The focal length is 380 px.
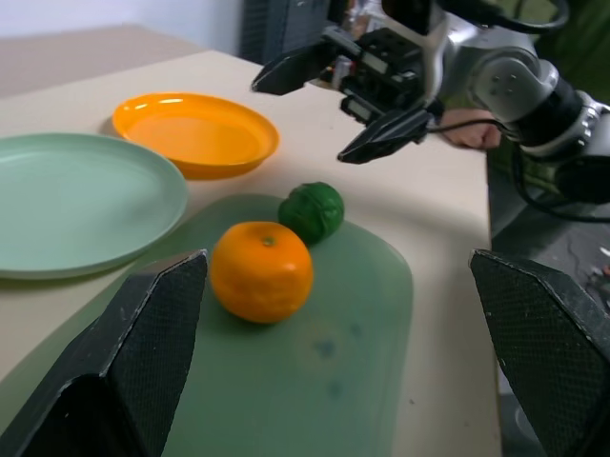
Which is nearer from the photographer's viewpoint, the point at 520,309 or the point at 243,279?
the point at 520,309

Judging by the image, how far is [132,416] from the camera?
6.1 centimetres

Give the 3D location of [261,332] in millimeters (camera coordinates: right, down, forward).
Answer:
(-30, 70, 255)

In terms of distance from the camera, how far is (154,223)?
320 millimetres

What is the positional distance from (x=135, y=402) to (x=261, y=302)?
174 millimetres

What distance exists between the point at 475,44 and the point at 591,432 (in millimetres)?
276

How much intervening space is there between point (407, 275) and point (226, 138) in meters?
0.286

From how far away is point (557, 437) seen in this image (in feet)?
0.226

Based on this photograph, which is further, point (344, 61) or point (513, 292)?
point (344, 61)

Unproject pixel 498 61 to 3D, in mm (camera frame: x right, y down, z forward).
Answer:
(145, -127, 278)

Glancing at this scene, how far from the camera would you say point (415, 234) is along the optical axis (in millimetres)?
393

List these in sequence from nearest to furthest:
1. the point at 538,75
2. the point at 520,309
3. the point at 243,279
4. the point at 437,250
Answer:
the point at 520,309 → the point at 243,279 → the point at 538,75 → the point at 437,250

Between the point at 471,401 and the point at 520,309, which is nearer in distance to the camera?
the point at 520,309

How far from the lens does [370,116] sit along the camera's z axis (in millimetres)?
284

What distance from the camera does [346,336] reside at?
270 millimetres

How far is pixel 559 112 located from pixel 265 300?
27.2cm

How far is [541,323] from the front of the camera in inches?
2.84

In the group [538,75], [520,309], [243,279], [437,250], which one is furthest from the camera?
[437,250]

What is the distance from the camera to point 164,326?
0.241 feet

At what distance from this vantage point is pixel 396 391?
245 mm

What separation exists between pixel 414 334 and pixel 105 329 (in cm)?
25.9

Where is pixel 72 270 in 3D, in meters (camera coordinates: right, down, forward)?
(-0.158, 0.027, 0.252)

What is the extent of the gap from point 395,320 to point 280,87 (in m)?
0.198
